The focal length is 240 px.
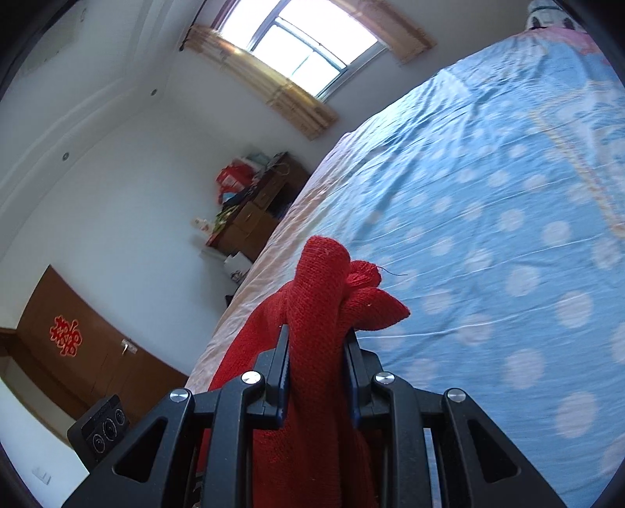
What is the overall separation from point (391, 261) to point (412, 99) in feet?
2.853

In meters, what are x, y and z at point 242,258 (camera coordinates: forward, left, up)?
(2.070, 0.637, 0.100)

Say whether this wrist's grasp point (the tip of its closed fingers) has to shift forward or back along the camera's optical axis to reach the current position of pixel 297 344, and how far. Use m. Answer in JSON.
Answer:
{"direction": "back", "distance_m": 0.038}

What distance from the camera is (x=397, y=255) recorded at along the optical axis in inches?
11.39

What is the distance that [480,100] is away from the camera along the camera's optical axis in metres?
0.320

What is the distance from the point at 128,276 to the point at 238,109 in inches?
79.49

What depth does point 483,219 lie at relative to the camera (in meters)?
0.200

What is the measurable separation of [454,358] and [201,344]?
86.33 inches

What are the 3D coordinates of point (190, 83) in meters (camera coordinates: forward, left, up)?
(1.913, 1.461, 2.188)

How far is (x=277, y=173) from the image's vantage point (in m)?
2.206

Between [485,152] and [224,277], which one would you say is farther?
[224,277]

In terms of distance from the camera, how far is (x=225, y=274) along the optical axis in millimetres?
2236

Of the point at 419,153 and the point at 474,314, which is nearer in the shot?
the point at 474,314

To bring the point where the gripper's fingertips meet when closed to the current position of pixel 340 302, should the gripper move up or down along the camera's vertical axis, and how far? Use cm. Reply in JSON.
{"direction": "up", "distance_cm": 2.2}

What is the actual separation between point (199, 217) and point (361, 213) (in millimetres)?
2201

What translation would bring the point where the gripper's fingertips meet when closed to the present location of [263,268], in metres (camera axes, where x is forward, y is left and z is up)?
(0.552, 0.146, 0.040)

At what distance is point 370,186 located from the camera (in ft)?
1.606

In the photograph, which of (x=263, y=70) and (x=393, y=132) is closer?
(x=393, y=132)

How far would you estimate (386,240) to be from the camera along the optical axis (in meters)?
0.327

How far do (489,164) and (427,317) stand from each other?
22.0 cm

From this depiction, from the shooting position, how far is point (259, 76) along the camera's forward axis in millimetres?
1625

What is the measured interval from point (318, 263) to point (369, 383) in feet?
0.178

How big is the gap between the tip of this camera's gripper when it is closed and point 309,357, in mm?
41

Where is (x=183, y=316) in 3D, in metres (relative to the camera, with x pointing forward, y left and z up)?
(1.901, 1.172, -0.424)

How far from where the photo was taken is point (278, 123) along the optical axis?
6.939 ft

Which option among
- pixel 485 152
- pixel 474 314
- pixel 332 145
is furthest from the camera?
pixel 332 145

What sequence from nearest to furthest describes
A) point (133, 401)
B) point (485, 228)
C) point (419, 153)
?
point (485, 228) < point (419, 153) < point (133, 401)
